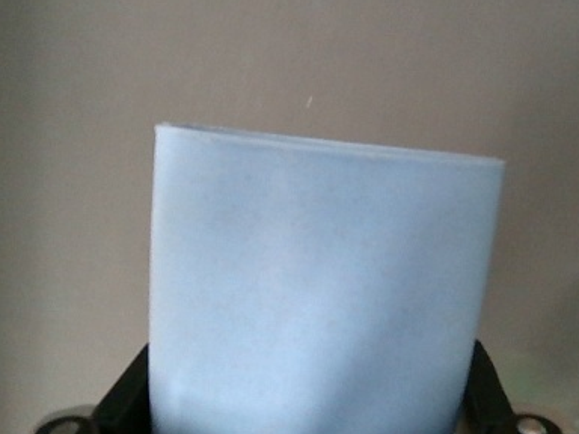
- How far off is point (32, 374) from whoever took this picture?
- ~1060 mm.
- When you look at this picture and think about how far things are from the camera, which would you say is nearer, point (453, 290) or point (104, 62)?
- Point (453, 290).
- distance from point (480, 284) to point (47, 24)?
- ~618 mm.
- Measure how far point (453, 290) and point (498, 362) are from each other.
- ~717 mm.
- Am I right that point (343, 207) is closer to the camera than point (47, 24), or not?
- Yes.
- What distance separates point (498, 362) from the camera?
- ~755 mm.
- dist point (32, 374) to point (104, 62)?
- ~658 mm.
